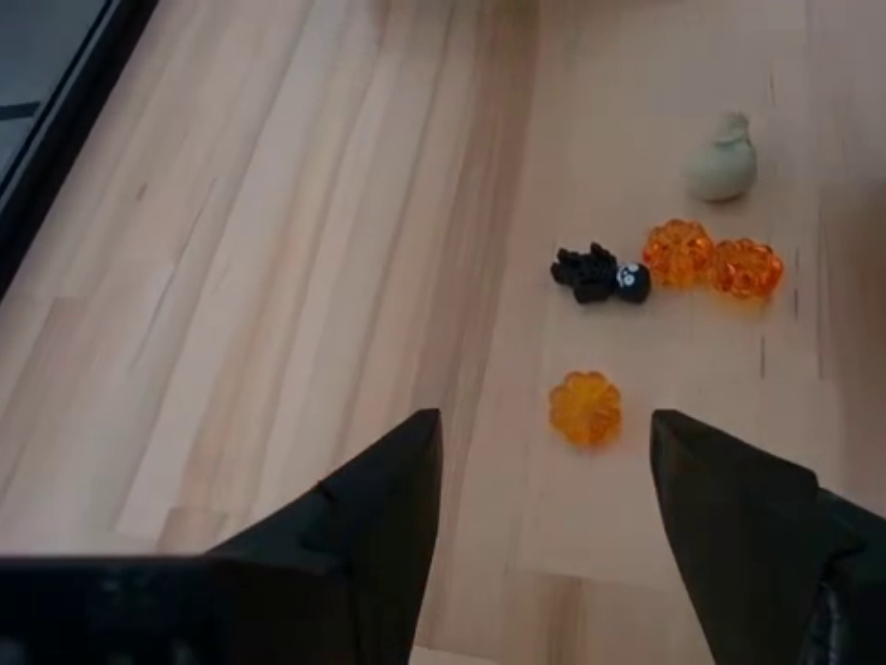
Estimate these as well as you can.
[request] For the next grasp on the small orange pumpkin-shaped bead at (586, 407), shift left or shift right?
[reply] right
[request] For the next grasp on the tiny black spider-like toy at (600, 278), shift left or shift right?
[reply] right
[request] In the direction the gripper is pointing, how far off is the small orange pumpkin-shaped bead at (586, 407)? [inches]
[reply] around 2.8 in
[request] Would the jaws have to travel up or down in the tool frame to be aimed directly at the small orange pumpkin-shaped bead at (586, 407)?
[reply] down
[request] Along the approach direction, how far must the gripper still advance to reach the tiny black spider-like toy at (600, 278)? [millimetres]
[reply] around 104 mm
